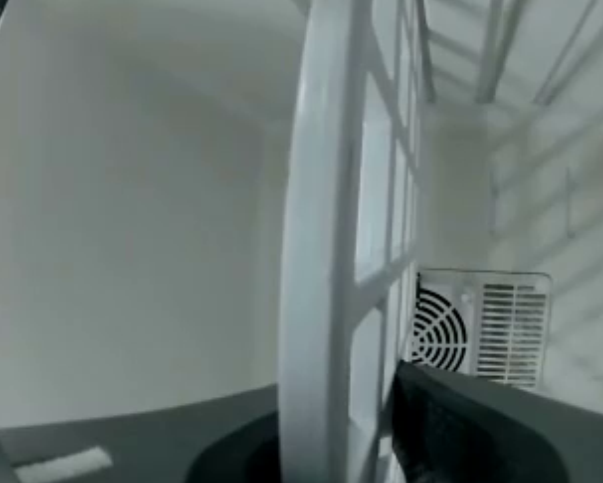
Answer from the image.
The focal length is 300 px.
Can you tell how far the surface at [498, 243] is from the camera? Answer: 18.5 centimetres.
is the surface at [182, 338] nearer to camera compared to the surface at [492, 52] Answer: No.
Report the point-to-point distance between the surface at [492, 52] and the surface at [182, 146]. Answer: 19.5 centimetres.
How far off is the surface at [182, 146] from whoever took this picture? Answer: 19.8 centimetres.
